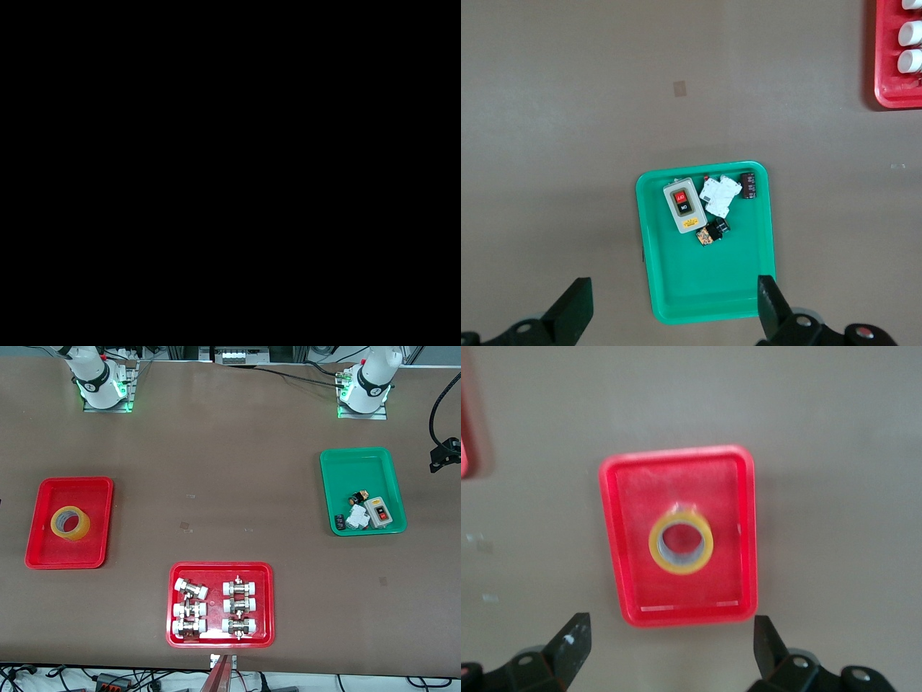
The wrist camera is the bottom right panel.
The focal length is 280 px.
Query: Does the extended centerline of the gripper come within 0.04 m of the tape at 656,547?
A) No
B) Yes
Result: A
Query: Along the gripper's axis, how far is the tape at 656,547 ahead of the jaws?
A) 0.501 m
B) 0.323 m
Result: B
